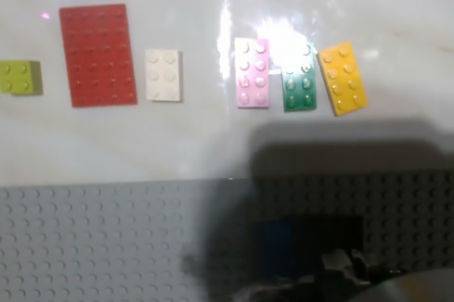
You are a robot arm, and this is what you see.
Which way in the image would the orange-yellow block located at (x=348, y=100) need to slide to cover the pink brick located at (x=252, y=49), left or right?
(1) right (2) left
(2)

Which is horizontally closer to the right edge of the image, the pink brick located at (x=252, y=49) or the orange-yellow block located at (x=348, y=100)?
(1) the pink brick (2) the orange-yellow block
(2)

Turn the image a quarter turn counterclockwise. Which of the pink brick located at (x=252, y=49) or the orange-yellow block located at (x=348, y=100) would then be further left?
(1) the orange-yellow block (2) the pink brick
(2)

